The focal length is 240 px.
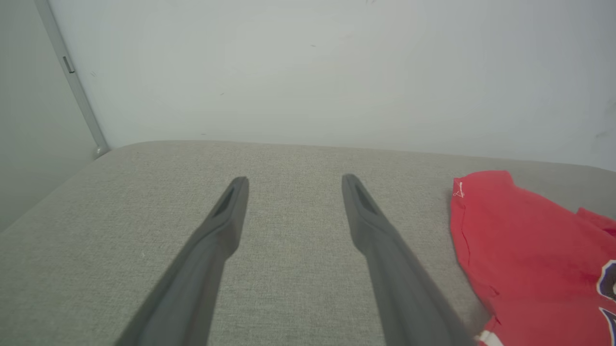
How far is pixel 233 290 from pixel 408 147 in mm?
565

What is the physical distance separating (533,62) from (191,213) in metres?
0.761

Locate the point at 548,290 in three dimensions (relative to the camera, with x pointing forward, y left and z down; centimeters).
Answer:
(20.8, -22.8, 11.7)

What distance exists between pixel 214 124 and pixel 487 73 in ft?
2.178

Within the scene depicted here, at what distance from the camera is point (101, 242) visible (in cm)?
24.1

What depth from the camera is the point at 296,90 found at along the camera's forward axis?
55.5 cm

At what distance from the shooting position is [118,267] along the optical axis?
0.719 feet

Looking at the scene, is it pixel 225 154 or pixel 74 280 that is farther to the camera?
pixel 225 154

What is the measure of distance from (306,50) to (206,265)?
52.4cm

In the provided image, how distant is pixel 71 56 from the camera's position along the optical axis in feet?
1.662

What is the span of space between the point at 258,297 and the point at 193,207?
142mm

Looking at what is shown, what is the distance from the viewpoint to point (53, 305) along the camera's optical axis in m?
0.187

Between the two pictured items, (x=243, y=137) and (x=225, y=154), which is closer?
(x=225, y=154)

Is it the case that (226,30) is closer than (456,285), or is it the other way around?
(456,285)

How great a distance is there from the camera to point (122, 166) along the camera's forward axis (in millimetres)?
366

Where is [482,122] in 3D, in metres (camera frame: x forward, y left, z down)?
(0.596, -0.455, -0.114)

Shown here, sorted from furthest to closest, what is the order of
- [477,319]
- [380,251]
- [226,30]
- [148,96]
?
[148,96] → [226,30] → [477,319] → [380,251]

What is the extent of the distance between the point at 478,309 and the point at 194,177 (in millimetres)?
361

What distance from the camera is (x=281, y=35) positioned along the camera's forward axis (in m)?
0.492

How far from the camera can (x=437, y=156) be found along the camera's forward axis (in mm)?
445

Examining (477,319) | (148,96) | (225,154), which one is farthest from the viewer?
(148,96)

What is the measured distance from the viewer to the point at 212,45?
503 mm

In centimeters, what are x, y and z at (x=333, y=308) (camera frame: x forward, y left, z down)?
(19.9, -2.3, 12.0)
